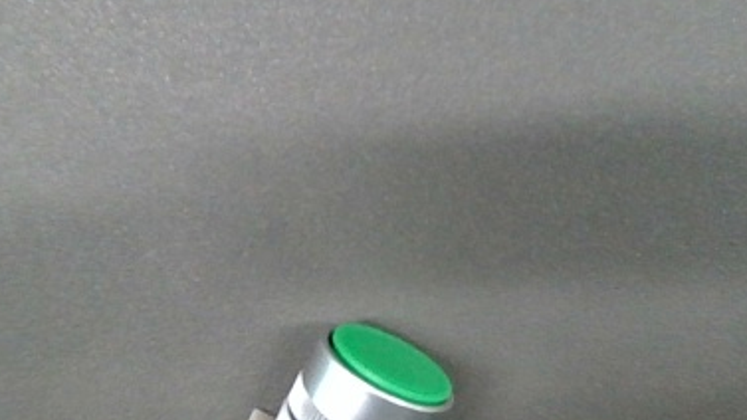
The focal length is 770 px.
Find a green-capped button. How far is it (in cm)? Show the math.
Location: (377, 355)
Endpoints: (331, 334), (450, 393)
Size in the image = sqrt((450 - 331)**2 + (393 - 334)**2) = 133 px
Real size ~ 2.4 cm
Distance from the camera = focal length * real size / size in the image = 770 * 2.4 / 133 = 13.9 cm
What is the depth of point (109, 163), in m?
0.147
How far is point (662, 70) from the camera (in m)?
0.137
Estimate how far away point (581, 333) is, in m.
0.150
